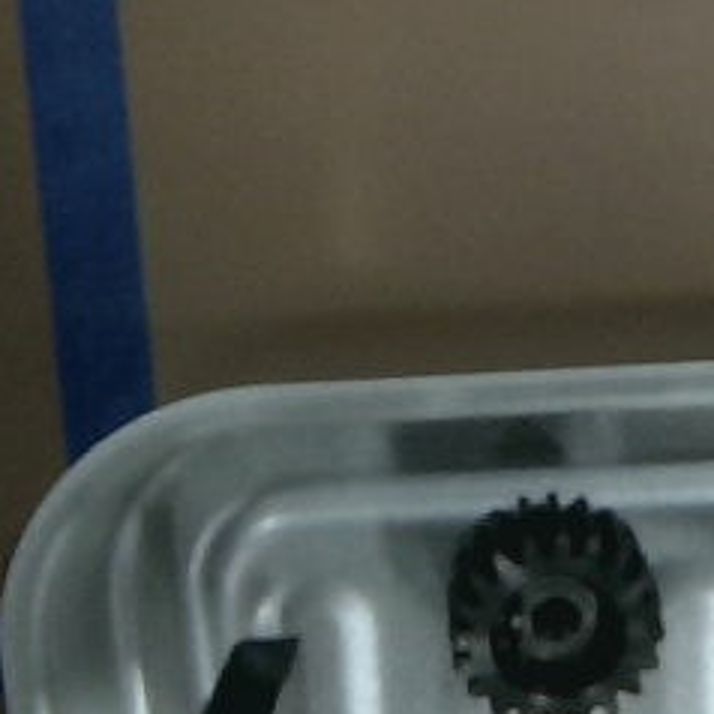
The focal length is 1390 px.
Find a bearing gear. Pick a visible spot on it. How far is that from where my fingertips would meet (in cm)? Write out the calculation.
Where the fingertips would meet: pixel (631, 695), depth ≈ 16.0 cm
Bearing gear: pixel (553, 586), depth ≈ 13.9 cm
Ahead = object depth - fingertip depth = 13.9 - 16.0 = -2.1 cm
Right of the fingertips ≈ -0.9 cm
Down from the fingertips ≈ -1.9 cm
Straight-line distance = √(ahead² + right² + down²) = √((-2.1)² + (-0.9)² + (-1.9)²) = 3.0 cm
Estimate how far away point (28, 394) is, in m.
0.148
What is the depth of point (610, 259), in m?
0.146
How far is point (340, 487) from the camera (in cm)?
14.8
